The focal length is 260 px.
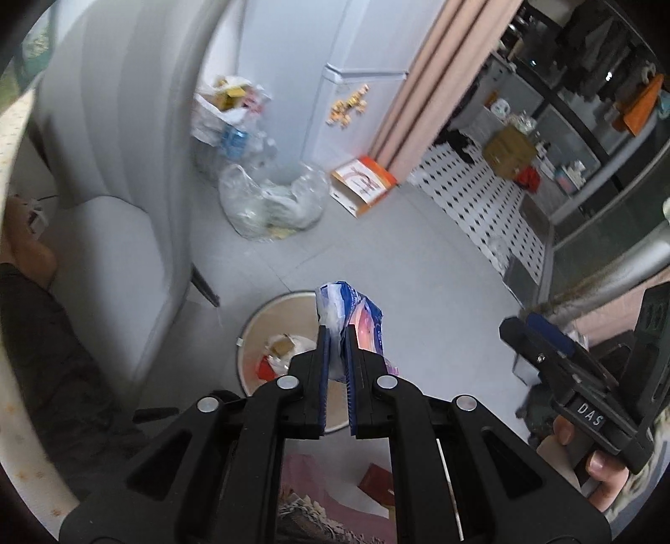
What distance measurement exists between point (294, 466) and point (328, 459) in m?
0.336

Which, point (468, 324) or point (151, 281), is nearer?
point (151, 281)

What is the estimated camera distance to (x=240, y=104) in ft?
2.562

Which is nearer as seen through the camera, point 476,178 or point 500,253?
point 500,253

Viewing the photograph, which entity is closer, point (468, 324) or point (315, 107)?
point (315, 107)

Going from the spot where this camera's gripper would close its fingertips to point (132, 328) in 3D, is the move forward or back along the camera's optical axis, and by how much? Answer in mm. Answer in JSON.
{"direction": "forward", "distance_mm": 167}

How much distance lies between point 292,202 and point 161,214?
559 mm

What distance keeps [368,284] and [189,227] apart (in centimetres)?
74.4

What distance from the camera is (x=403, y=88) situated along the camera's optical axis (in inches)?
33.28

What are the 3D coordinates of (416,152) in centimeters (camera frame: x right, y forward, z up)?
(36.9, 103.3, 52.0)

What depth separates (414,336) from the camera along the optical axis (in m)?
0.924

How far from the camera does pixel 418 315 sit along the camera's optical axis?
3.174ft

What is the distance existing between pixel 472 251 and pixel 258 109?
1222 millimetres

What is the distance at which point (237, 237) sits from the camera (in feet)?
2.944

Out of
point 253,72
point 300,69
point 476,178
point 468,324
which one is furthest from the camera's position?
point 476,178

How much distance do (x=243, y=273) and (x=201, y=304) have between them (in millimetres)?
181

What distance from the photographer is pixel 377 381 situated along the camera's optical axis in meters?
0.078

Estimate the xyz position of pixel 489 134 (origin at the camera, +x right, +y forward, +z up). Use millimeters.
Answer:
(1532, 1951, 1326)

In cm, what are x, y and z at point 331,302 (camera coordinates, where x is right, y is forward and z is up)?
(-0.1, 12.8, -1.7)

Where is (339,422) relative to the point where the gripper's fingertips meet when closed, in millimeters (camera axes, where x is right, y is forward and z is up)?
(8, 231, -212)

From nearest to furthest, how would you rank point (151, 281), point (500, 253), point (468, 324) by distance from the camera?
point (151, 281) < point (468, 324) < point (500, 253)

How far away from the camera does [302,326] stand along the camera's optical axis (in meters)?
0.548

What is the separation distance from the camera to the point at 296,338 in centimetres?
58.6

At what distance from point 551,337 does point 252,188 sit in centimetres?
79.0

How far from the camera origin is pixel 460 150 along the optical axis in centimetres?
180.2

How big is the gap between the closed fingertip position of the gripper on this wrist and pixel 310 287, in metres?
0.771

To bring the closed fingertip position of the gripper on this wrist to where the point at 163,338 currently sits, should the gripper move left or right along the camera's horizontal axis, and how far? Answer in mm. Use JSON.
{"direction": "left", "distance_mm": 275}
